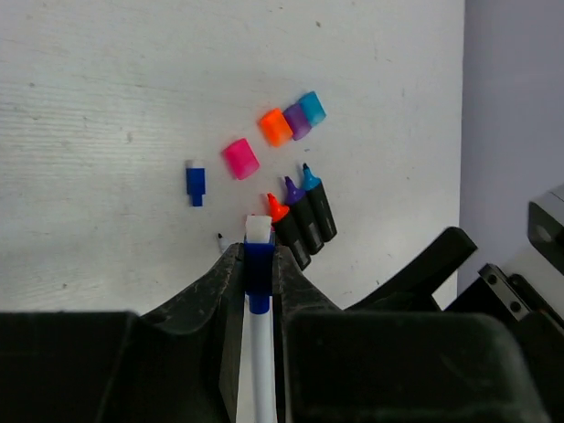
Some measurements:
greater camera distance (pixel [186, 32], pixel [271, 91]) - pixel [271, 91]
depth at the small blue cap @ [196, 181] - 303 mm
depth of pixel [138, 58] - 273 mm
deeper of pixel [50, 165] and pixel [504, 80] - pixel [504, 80]
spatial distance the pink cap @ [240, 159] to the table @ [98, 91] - 127 mm
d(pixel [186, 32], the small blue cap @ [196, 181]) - 125 mm
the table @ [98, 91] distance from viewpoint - 256 mm
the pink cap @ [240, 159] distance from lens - 329 mm
